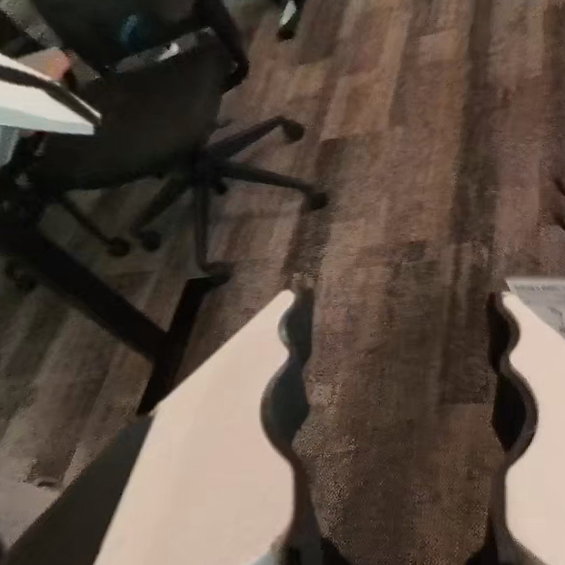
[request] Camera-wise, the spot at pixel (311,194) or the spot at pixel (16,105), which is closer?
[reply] The spot at pixel (16,105) is in front.
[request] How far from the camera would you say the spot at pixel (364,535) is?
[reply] Roughly 110 cm.
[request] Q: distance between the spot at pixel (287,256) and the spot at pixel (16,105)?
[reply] Around 143 cm.
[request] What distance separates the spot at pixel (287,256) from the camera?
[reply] About 174 cm from the camera.
